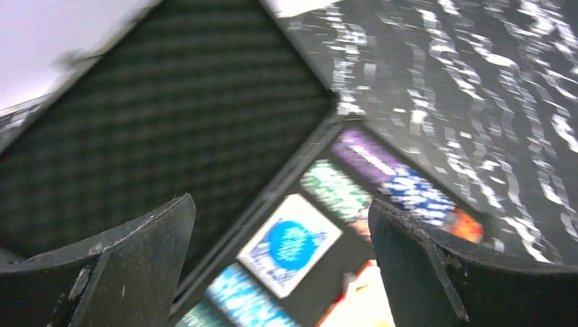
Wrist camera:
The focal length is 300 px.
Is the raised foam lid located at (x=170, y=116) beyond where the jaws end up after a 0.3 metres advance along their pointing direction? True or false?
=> False.
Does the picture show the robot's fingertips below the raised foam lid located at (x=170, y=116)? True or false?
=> True.
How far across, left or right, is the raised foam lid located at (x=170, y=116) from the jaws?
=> Approximately 0.109 metres left.
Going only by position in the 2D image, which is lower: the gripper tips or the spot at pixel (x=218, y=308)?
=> The spot at pixel (x=218, y=308) is lower in the 2D image.
